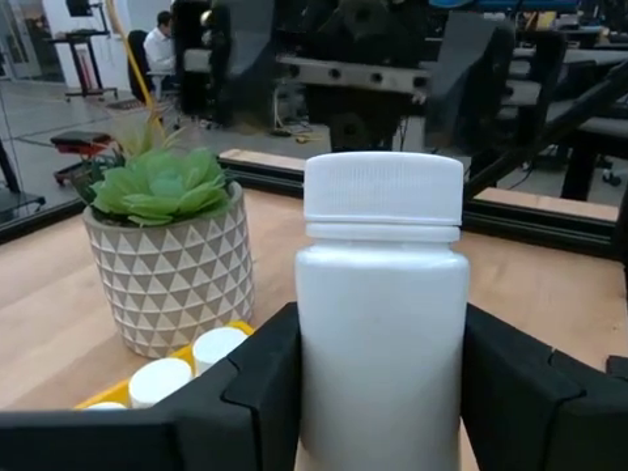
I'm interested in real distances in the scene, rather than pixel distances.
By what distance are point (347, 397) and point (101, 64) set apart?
5.29 m

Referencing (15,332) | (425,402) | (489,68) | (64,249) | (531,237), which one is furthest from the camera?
(64,249)

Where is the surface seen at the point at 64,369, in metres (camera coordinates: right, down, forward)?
(-0.212, 0.115, 0.366)

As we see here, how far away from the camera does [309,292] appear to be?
3.38 inches

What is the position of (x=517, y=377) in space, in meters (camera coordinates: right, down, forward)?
(0.033, 0.023, 0.066)

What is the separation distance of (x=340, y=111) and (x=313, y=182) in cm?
14.4

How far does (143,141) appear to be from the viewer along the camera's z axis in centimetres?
36.3

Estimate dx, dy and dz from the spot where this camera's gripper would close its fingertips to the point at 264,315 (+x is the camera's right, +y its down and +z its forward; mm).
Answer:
(-62, 59, 311)

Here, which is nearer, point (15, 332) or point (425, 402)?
point (425, 402)

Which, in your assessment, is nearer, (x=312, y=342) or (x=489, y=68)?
(x=312, y=342)

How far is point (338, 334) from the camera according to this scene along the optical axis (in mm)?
83

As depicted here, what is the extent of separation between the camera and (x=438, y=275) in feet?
0.26

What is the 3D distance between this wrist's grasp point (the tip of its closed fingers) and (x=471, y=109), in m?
0.12

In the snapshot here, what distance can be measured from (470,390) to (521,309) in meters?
0.37

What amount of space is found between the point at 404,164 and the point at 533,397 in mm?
45

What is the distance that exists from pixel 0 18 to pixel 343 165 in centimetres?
571.9

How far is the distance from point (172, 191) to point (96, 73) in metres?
5.05

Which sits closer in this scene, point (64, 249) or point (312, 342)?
point (312, 342)

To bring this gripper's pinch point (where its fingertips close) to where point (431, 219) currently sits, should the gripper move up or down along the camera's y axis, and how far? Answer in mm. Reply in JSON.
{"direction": "up", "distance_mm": 23}

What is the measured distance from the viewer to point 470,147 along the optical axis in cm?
19.2

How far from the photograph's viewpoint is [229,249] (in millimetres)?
353

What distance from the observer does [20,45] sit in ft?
14.60

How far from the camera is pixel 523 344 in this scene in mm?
75

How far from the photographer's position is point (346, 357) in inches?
3.24

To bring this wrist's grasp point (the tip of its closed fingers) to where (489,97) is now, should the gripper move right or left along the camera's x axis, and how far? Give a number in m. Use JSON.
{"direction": "right", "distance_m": 0.063}

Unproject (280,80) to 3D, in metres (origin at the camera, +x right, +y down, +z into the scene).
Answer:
(-0.016, -0.078, 0.214)

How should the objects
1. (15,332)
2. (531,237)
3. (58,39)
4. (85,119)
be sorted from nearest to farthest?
(15,332), (531,237), (85,119), (58,39)
